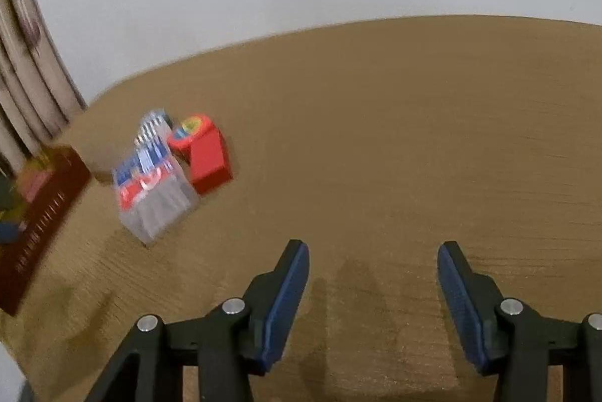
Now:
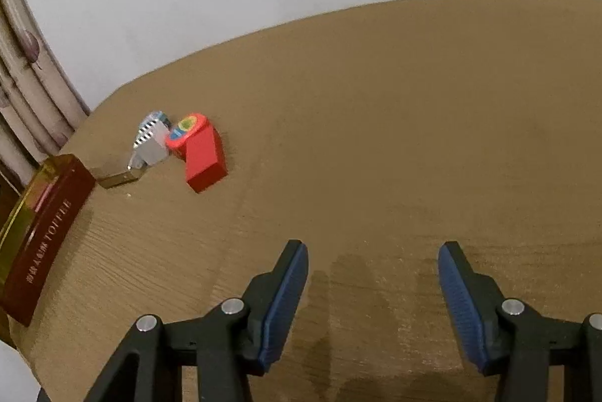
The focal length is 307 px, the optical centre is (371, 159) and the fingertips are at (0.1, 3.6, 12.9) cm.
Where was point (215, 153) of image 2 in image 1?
[221, 156]
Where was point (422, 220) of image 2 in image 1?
[417, 228]
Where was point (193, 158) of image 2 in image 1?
[198, 160]
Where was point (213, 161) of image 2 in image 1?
[219, 165]
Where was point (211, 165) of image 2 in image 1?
[217, 168]
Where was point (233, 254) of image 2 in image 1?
[234, 257]
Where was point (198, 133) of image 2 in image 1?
[203, 135]
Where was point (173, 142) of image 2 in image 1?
[177, 142]
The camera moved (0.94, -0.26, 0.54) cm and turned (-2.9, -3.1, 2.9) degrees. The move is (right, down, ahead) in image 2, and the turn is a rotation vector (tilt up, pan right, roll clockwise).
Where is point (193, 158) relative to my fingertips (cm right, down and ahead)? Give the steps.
In image 1: (198, 160)
Lens distortion: too large to triangulate
Depth by eye ≈ 22.6 cm
Right of the camera ≈ -14.9 cm
Down from the camera ≈ -0.1 cm
Offset = (right, down, depth) − fingertips = (-14.9, -0.1, 22.6) − (0.1, 3.6, 12.9) = (-15.0, -3.7, 9.7) cm
Would closing now pinch that exact spot? no
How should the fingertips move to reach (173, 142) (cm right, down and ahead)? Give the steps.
In image 1: (177, 142)
Lens distortion: too large to triangulate
Depth by eye ≈ 24.9 cm
Right of the camera ≈ -18.9 cm
Down from the camera ≈ -1.6 cm
Offset = (right, down, depth) − fingertips = (-18.9, -1.6, 24.9) − (0.1, 3.6, 12.9) = (-19.0, -5.2, 12.0) cm
Would closing now pinch that exact spot? no
